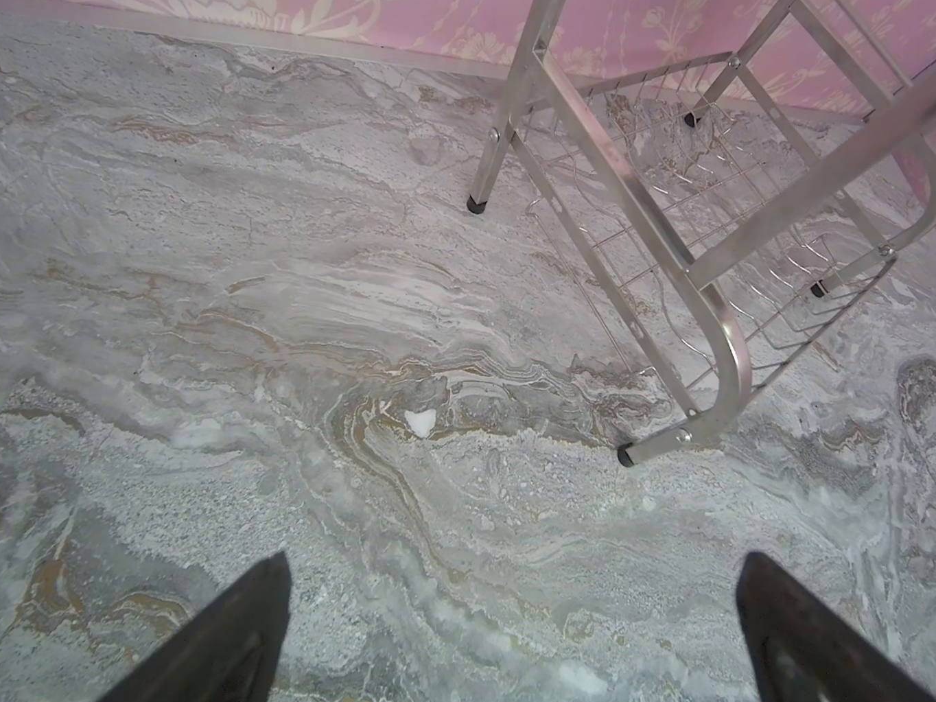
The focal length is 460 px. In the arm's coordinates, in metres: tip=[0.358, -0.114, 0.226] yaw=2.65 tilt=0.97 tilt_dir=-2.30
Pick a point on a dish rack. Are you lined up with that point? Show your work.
Dish rack: at (722, 263)
Going straight down, the gripper lands at: (393, 570)
Offset right in the image ~ 0.122 m
Offset up in the image ~ 0.120 m
Image right, in the arm's axes = (cos(yaw), sin(yaw)) = (cos(2.65), sin(2.65)) = (-0.882, 0.472)
Image up, in the arm's axes = (-sin(yaw), cos(yaw)) = (-0.472, -0.882)
Move = offset right * image right + offset up * image up = 0.122 * (-0.882, 0.472) + 0.120 * (-0.472, -0.882) = (-0.164, -0.048) m
New position = tip + move = (0.358, -0.114) + (-0.164, -0.048) = (0.194, -0.162) m
Distance to move = sqrt((-0.164)**2 + (-0.048)**2) = 0.171 m
Lined up (within 0.02 m)? 0.171 >= 0.02, so no
